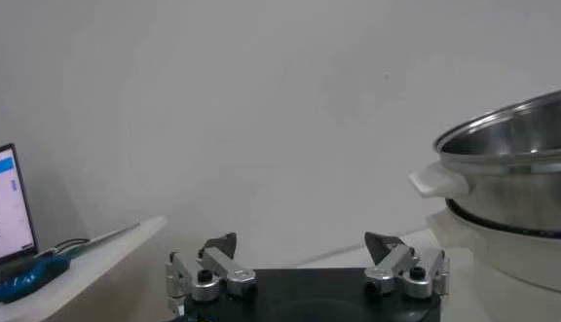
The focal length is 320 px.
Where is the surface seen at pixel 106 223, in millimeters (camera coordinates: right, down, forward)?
(-401, 144, 738)

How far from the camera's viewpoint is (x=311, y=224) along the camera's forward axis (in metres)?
0.690

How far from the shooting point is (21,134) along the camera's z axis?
0.729 metres

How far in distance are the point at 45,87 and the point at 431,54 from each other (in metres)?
0.820

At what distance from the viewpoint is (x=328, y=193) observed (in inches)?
26.63

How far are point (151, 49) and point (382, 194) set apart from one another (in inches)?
22.43

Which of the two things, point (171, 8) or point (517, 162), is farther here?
point (171, 8)

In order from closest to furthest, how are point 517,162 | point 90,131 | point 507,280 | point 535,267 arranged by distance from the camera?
1. point 517,162
2. point 535,267
3. point 507,280
4. point 90,131

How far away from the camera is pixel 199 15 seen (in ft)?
2.138

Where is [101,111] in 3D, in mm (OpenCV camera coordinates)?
(-391, -108, 701)

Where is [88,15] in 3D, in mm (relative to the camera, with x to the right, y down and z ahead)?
(-404, -307, 674)

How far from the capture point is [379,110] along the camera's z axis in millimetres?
641

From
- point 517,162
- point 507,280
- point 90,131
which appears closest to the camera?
point 517,162

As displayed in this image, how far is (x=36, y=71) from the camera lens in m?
0.704

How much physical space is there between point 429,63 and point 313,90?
23.1 cm

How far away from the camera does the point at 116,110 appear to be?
69.8 centimetres

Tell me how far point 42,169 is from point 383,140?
2.510 feet

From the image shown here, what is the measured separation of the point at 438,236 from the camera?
0.353 m

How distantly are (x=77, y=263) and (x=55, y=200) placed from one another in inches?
13.35

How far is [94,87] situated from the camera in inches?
27.38

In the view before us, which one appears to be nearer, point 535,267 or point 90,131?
point 535,267

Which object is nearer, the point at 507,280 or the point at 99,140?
the point at 507,280

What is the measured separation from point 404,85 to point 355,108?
0.348 feet
